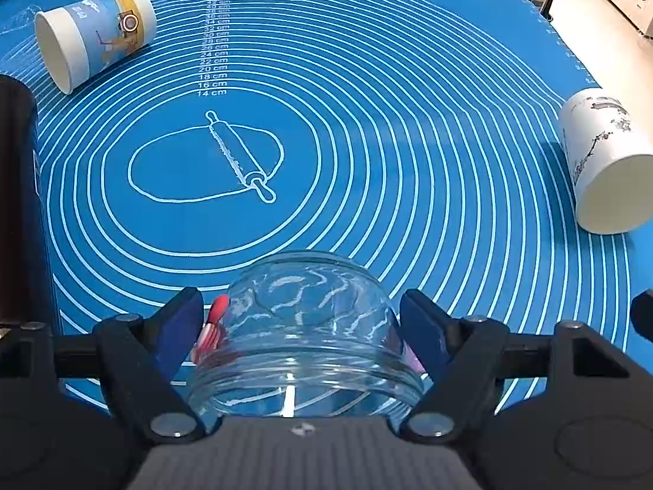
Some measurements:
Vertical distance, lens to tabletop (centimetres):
20.2
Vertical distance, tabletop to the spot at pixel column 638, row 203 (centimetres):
3.2
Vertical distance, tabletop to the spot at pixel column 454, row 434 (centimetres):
13.5
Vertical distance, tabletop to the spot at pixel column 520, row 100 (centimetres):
0.0
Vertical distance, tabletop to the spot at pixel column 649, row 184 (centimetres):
4.7
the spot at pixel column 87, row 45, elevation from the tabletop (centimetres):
4.1
